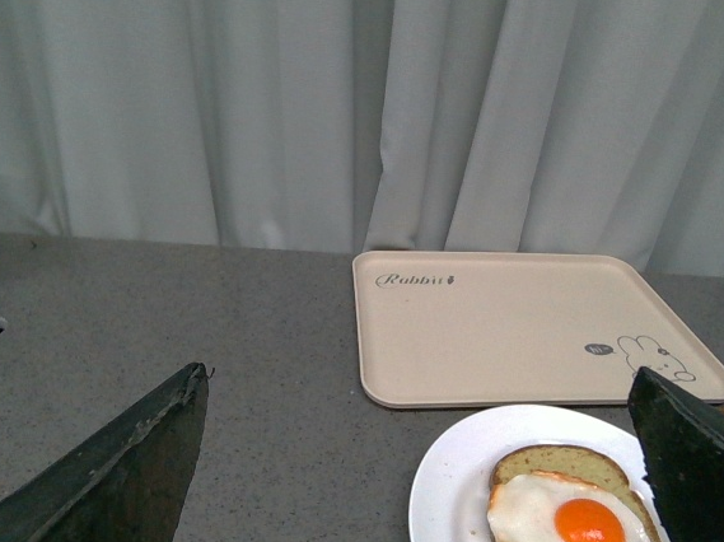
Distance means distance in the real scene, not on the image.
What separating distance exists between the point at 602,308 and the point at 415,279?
23.4 centimetres

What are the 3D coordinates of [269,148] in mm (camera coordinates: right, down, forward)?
(-112, -148, 619)

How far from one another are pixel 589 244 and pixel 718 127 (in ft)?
0.66

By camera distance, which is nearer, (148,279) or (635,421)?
(635,421)

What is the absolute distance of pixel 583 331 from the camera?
579 mm

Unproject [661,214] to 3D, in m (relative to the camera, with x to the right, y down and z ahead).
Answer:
(0.397, -0.075, 0.668)

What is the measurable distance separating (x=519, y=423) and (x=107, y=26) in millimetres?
575

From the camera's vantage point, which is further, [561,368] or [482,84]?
[482,84]

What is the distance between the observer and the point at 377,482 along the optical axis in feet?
1.28

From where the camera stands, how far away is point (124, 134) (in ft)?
2.01

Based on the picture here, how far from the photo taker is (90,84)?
579 millimetres

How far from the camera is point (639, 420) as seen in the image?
0.306ft

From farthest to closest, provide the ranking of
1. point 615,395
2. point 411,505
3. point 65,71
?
point 65,71 → point 615,395 → point 411,505

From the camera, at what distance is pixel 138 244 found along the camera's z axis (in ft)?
2.25

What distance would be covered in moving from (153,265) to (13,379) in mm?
220

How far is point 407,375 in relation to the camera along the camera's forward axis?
0.49 metres

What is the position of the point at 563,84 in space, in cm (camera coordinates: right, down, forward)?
(23.2, -21.5, 58.8)

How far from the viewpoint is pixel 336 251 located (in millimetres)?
693

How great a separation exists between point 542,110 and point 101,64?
0.50 metres

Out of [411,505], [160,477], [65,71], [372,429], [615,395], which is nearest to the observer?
[160,477]

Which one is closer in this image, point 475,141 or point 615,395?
point 615,395

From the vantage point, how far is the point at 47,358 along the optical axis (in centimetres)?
49.0

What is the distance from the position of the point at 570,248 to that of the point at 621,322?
5.39 inches
